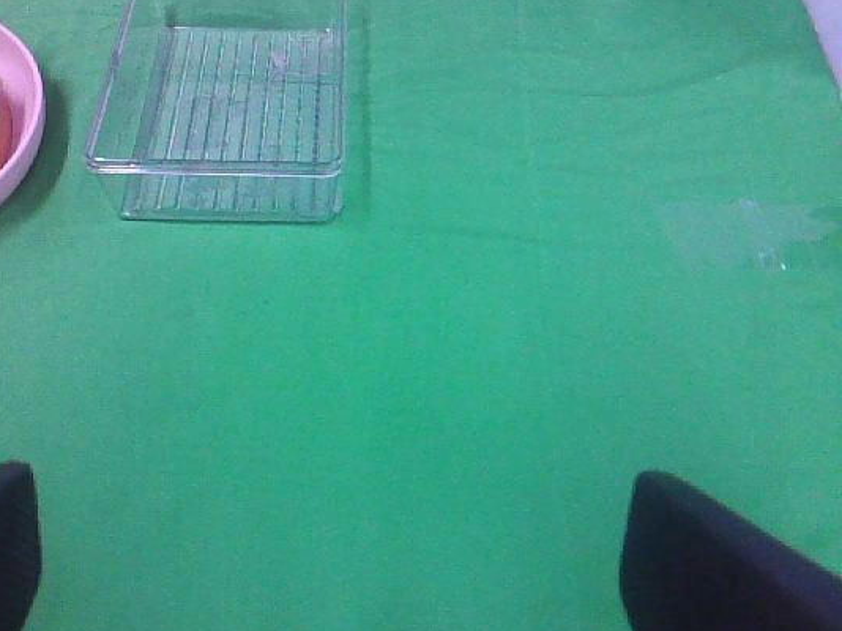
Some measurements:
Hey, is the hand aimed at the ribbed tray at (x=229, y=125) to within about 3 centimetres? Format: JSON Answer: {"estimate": false}
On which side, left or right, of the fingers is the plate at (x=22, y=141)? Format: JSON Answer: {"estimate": "left"}
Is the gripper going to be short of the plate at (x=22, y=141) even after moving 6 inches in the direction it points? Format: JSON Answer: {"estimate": true}
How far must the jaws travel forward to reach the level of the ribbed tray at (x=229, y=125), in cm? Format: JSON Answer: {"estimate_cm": 38.4}
